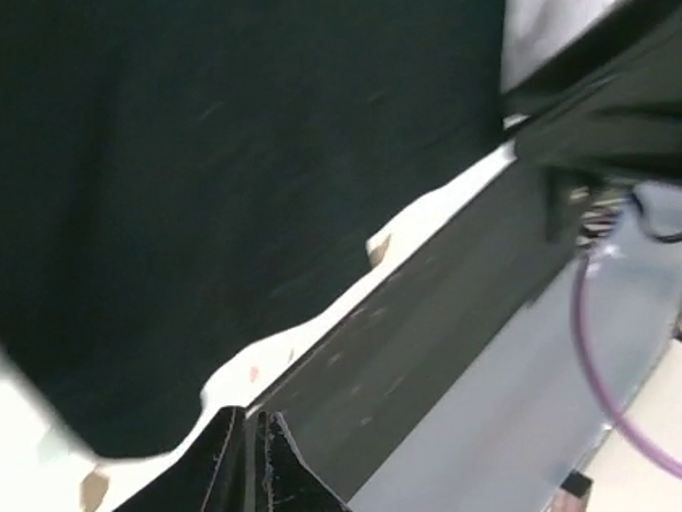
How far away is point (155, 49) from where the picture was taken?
0.157 meters

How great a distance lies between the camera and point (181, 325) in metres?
0.190

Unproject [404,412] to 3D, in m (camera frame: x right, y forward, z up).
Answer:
(0.034, 0.338, -0.085)

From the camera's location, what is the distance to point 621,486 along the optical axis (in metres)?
2.151

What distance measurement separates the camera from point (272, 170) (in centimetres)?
20.1

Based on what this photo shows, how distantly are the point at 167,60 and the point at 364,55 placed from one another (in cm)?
8.0

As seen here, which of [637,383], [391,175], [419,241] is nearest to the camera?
[391,175]

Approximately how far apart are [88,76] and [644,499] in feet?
7.884

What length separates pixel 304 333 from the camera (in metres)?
0.253

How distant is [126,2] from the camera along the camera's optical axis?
14.7 cm

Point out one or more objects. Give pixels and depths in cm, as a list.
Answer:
- black cloth (162, 147): 16.7 cm

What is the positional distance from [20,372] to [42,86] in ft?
0.241

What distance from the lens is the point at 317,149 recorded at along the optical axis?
8.38 inches

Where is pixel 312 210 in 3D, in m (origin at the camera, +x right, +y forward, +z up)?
(-0.010, 0.219, 0.015)

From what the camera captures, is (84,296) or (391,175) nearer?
(84,296)

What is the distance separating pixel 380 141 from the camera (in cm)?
23.8

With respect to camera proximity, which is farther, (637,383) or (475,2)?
(637,383)

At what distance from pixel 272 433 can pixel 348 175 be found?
127mm
